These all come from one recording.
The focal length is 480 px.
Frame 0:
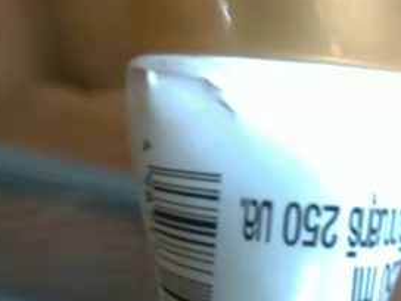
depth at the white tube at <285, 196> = 2.1 inches.
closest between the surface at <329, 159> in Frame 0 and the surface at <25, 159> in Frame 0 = The surface at <329, 159> in Frame 0.
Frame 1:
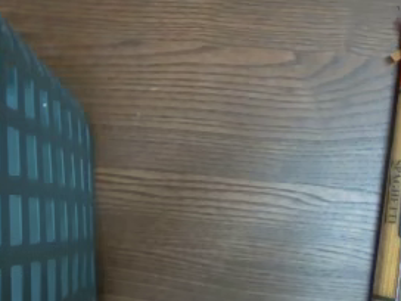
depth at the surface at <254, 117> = 17.3 inches.
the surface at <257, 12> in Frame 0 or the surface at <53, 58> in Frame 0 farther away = The surface at <53, 58> in Frame 0.
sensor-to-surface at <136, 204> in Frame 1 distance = 17.5 inches.
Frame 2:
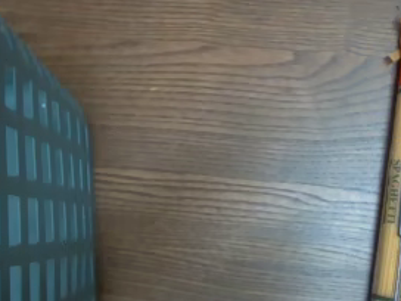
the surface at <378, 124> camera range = 16.5 inches.
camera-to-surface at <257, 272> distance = 16.4 inches.
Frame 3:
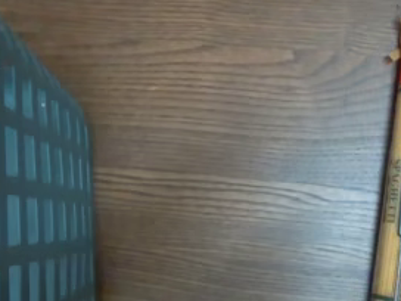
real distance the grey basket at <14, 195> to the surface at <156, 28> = 9.8 inches.
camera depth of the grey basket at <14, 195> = 10.7 inches.
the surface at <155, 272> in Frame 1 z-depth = 17.0 inches.
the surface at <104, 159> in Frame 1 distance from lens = 18.0 inches.
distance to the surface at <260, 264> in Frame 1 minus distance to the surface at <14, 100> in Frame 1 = 5.4 inches.
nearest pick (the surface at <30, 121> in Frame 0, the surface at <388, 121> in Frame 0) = The surface at <388, 121> in Frame 0.
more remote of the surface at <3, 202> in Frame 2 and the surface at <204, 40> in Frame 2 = The surface at <204, 40> in Frame 2.
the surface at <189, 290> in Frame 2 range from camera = 16.7 inches.
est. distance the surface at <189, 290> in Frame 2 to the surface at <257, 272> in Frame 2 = 2.5 inches.
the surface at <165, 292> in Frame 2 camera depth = 16.8 inches.
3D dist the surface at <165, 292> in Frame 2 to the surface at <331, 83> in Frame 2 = 9.5 inches.
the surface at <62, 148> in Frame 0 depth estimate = 27.9 inches.
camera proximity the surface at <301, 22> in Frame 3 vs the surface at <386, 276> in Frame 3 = The surface at <386, 276> in Frame 3.
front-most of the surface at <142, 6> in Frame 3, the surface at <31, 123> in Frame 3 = The surface at <31, 123> in Frame 3.
